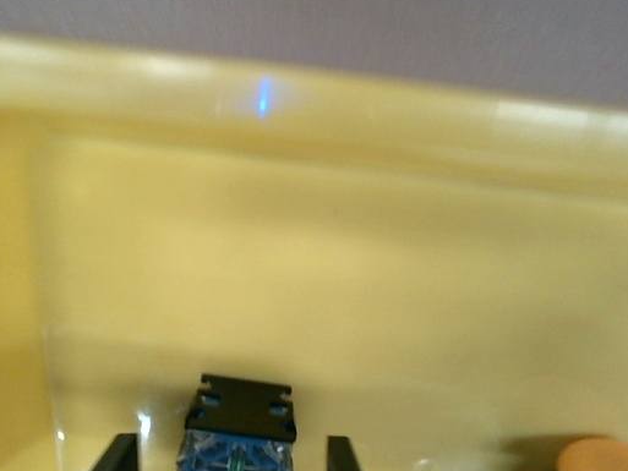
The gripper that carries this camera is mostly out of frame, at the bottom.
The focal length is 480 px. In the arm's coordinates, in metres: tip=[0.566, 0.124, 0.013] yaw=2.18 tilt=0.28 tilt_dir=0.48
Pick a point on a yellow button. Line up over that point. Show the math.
Yellow button: pixel (235, 463)
Spot straight below the gripper: (236, 459)
Gap right in the image ~ 0.002 m
Gap up in the image ~ 0.011 m
Image right, in the arm's axes = (cos(yaw), sin(yaw)) = (cos(2.18), sin(2.18)) = (-0.572, 0.820)
Image up, in the arm's axes = (-sin(yaw), cos(yaw)) = (-0.820, -0.572)
Move = gap right * image right + gap up * image up = 0.002 * (-0.572, 0.820) + 0.011 * (-0.820, -0.572) = (-0.010, -0.005) m
New position = tip + move = (0.566, 0.124) + (-0.010, -0.005) = (0.556, 0.119) m
Length of the move = sqrt((-0.010)**2 + (-0.005)**2) = 0.011 m
Lined up before moving (within 0.02 m)? 0.011 < 0.02, so yes
